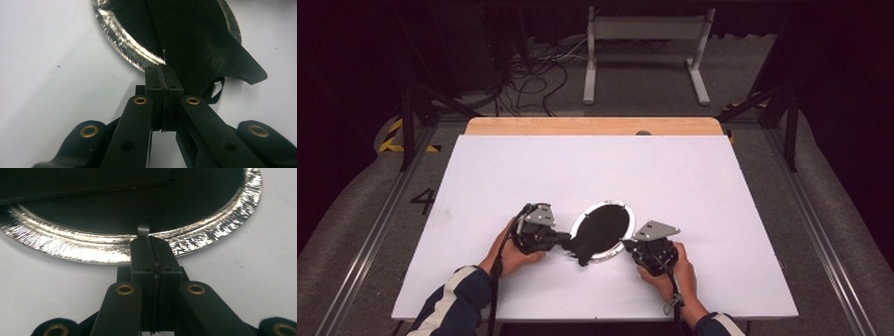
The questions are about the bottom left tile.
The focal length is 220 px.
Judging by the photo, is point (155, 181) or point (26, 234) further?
point (155, 181)

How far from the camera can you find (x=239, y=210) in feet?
0.411

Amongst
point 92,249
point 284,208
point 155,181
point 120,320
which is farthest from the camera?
point 284,208

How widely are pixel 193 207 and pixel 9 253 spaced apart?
0.101m

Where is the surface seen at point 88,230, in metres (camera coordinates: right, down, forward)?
(-0.027, -0.010, 0.096)

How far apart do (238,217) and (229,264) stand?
1.16 inches

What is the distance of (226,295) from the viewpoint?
0.369 feet

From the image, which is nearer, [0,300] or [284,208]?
[0,300]

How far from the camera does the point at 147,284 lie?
2.87 inches

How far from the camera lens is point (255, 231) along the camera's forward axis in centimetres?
13.2

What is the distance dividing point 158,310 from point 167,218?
1.88 inches

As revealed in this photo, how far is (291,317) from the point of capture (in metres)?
0.111

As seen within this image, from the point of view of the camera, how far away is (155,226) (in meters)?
0.102

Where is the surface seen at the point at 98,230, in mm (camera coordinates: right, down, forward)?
(-23, -10, 97)

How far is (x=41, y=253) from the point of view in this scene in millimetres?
100

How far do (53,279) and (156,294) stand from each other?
0.061 metres

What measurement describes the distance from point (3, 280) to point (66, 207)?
0.049 m

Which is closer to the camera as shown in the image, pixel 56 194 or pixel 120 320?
pixel 120 320

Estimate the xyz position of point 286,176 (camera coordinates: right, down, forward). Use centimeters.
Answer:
(9.7, -5.4, 15.7)

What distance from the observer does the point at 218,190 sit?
124mm

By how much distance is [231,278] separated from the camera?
11.7 cm

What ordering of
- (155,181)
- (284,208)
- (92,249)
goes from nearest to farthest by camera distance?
(92,249), (155,181), (284,208)

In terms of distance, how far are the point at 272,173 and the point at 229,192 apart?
0.188 ft
